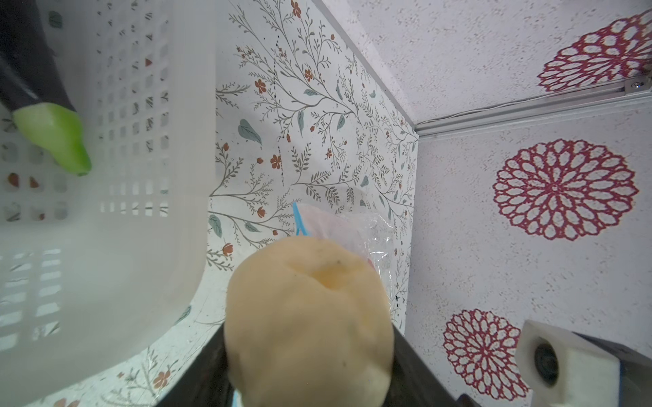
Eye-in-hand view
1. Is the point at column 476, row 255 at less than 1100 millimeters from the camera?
Yes
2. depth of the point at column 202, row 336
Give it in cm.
The point at column 202, row 336 lies at roughly 21.7 centimeters from the camera.
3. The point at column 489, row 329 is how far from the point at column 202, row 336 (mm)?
The straight-line distance between the point at column 202, row 336 and the point at column 489, row 329 is 634 millimeters.
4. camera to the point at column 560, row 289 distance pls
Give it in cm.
The point at column 560, row 289 has a depth from the camera of 46.8 centimeters.
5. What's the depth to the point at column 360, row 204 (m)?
In camera coordinates, the point at column 360, row 204 has a depth of 0.424 meters.
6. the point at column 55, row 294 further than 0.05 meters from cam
Yes
